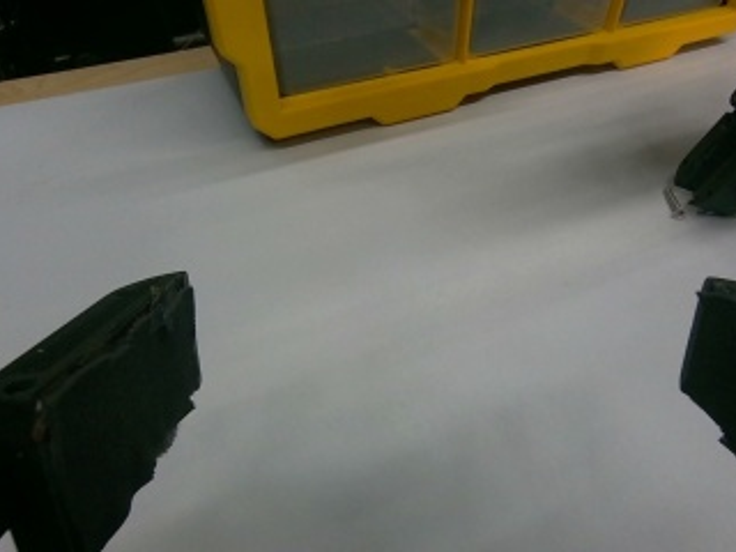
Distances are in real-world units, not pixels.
The segment joining the point at x=649, y=422 and the point at x=488, y=169 has a length of 15.5 cm.
The point at x=270, y=362 appears at a camera distance of 19.0 cm.
The real-world distance between the point at x=164, y=474 and the point at x=270, y=362 is approximately 5.1 cm.
In camera coordinates, the point at x=649, y=422 has a depth of 16.8 cm.
As for the point at x=580, y=281 and the point at x=488, y=169, the farther away is the point at x=488, y=169.
Checking the point at x=146, y=258 against the point at x=164, y=474, the farther from the camera turns out to be the point at x=146, y=258.
In camera coordinates, the point at x=465, y=143 has a depth of 29.1 cm.
